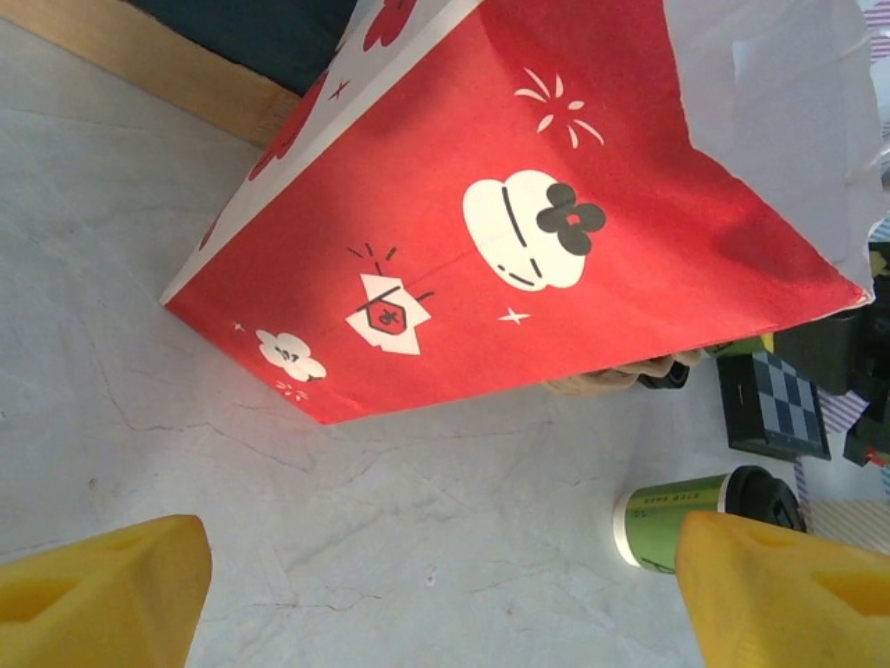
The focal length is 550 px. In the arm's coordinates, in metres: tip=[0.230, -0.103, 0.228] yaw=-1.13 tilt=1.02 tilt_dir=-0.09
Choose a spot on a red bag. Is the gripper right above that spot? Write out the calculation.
Red bag: pixel (556, 209)
Spot straight below the gripper: (141, 547)
Offset right in the picture: about 0.034 m
Offset up in the picture: about 0.078 m
Picture right, in the arm's axes = (cos(yaw), sin(yaw)) = (cos(-1.13), sin(-1.13)) = (0.427, -0.904)
Picture up, in the arm's axes = (-sin(yaw), cos(yaw)) = (0.904, 0.427)
Move = offset right * picture right + offset up * picture up = 0.034 * (0.427, -0.904) + 0.078 * (0.904, 0.427) = (0.085, 0.003) m
Target = tip + move = (0.230, -0.103) + (0.085, 0.003) = (0.315, -0.100) m
Distance to move = sqrt(0.085^2 + 0.003^2) = 0.085 m
Lined up (within 0.02 m)? 0.085 >= 0.02, so no
